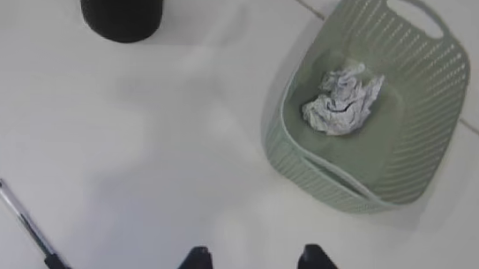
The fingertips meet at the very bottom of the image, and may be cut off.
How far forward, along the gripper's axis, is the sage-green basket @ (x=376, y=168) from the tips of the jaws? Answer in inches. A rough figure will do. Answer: 13 inches.
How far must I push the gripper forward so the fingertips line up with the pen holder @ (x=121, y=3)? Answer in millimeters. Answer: 316 millimeters.
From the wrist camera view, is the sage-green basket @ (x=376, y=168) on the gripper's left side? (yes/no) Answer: No.
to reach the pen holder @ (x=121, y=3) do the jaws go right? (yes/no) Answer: No.
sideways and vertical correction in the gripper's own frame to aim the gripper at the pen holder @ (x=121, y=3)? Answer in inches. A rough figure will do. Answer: Left 4 inches, up 2 inches.
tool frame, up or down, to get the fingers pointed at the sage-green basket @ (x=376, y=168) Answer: Down.
